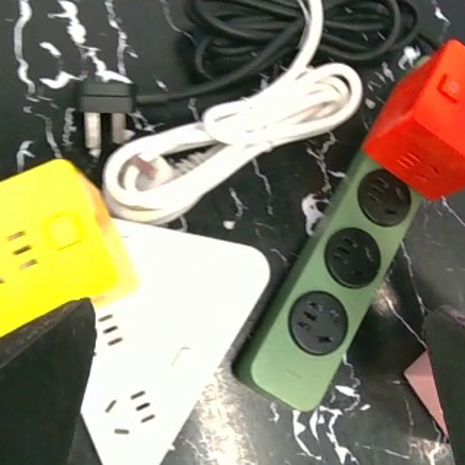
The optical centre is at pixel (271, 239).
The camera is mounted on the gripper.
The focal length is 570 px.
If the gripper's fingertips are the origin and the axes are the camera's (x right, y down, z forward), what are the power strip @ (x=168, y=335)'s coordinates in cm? [-5.0, 2.9, 13.9]
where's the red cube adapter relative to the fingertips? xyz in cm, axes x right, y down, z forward [9.4, -7.8, 15.1]
